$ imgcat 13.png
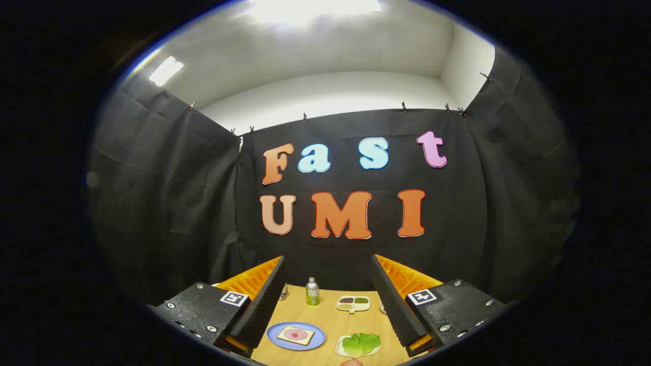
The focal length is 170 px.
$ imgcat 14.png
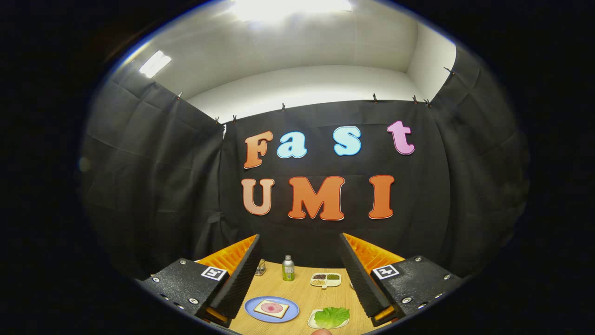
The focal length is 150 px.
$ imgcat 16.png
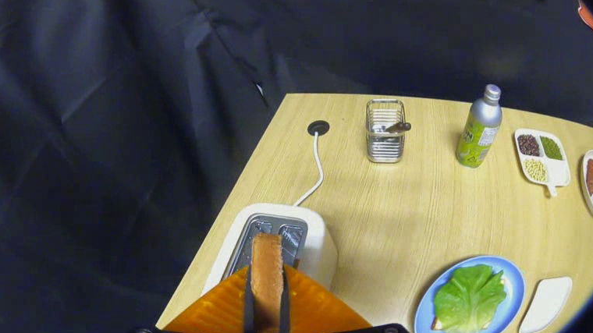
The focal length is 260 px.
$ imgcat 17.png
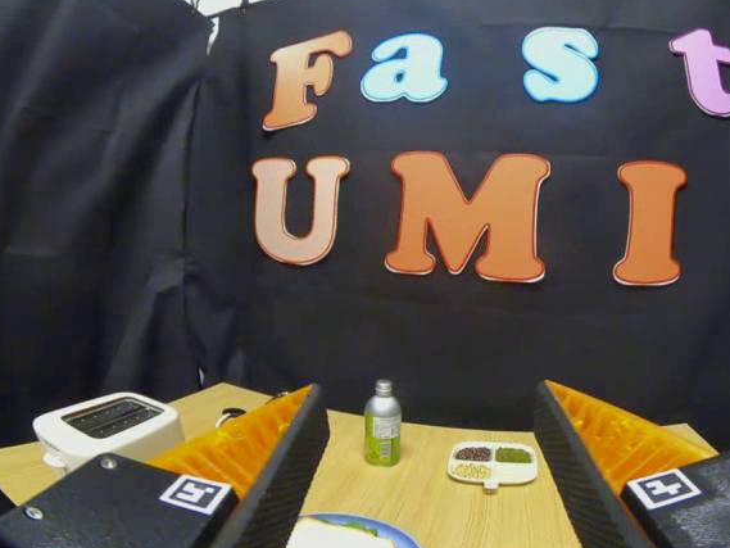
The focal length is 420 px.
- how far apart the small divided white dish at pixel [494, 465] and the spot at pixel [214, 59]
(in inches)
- 62.1 inches
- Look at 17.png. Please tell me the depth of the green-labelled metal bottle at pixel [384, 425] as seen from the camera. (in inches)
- 27.2 inches
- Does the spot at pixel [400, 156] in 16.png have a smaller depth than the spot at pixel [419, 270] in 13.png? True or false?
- True
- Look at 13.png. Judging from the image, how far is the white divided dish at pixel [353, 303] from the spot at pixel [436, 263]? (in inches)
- 22.5 inches
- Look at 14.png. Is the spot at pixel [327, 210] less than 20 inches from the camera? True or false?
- False
